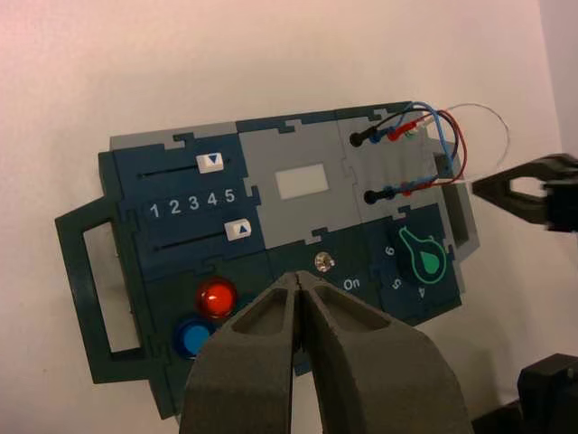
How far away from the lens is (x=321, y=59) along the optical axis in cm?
46.2

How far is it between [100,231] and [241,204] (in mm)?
124

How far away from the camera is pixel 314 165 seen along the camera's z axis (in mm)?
355

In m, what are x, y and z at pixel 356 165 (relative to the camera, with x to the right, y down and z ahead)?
(0.063, -0.049, 0.374)

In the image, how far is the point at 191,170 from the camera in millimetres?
305

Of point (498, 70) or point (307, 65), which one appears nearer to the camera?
point (307, 65)

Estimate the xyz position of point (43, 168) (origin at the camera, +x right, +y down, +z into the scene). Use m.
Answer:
(-0.210, -0.041, 0.324)

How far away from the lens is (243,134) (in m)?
0.328

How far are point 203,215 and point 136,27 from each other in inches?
8.26

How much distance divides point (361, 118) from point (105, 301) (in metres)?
0.287

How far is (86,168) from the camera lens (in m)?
0.339

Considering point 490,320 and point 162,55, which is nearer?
point 162,55

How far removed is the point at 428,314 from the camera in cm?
39.2

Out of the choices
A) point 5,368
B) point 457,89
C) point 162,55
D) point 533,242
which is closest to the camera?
point 5,368

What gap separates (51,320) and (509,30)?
723mm

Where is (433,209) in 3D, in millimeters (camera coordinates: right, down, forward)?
(148, -8, 410)

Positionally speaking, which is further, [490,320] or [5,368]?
[490,320]

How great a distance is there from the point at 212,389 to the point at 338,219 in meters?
0.297

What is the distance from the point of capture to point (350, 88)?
47.5 centimetres

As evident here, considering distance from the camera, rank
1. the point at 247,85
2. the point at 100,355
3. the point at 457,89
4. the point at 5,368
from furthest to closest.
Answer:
1. the point at 457,89
2. the point at 247,85
3. the point at 5,368
4. the point at 100,355

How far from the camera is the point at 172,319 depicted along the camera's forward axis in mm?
285

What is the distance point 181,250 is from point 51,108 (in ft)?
0.588

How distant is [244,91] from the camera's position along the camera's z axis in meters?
0.414
